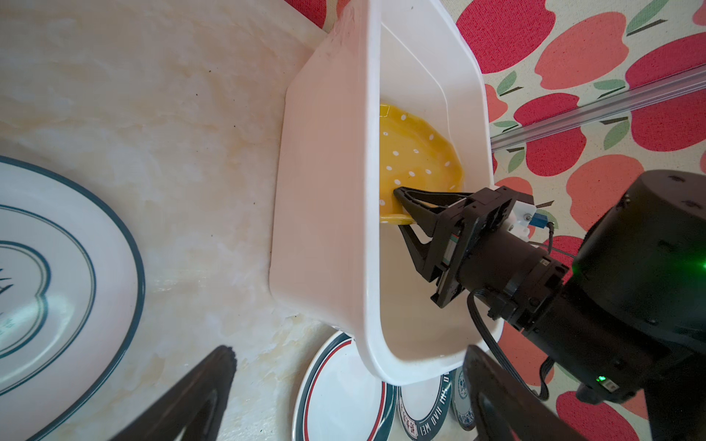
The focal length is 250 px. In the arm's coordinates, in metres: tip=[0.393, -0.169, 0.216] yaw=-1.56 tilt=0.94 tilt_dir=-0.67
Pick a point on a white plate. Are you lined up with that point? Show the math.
White plate: at (72, 274)
Going straight down, the gripper lands at: (209, 308)
Offset right in the picture: about -0.097 m
Offset up in the picture: about 0.031 m
Picture right, in the arm's axes = (cos(yaw), sin(yaw)) = (cos(-1.56), sin(-1.56)) = (0.011, -1.000)
Picture up, in the arm's axes = (-sin(yaw), cos(yaw)) = (1.000, 0.011)
Move = offset right * picture right + offset up * picture up = -0.097 * (0.011, -1.000) + 0.031 * (1.000, 0.011) = (0.030, 0.097) m
Goal = tip + move = (0.393, -0.169) + (0.030, 0.097) = (0.423, -0.072) m
Length of the move = sqrt(0.030^2 + 0.097^2) = 0.102 m
Lined up (within 0.02 m)? 0.102 >= 0.02, so no
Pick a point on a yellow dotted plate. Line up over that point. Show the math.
Yellow dotted plate: at (420, 164)
Going straight down, the gripper lands at: (209, 308)
Offset right in the picture: about 0.189 m
Offset up in the picture: about 0.153 m
Picture right, in the arm's axes = (cos(yaw), sin(yaw)) = (cos(-1.56), sin(-1.56)) = (0.011, -1.000)
Picture up, in the arm's axes = (-sin(yaw), cos(yaw)) = (1.000, 0.011)
Move = offset right * picture right + offset up * picture up = 0.189 * (0.011, -1.000) + 0.153 * (1.000, 0.011) = (0.155, -0.187) m
Goal = tip + move = (0.393, -0.169) + (0.155, -0.187) = (0.548, -0.356) m
Length of the move = sqrt(0.155^2 + (-0.187)^2) = 0.243 m
Lined up to begin with (within 0.02 m)? 0.243 >= 0.02, so no
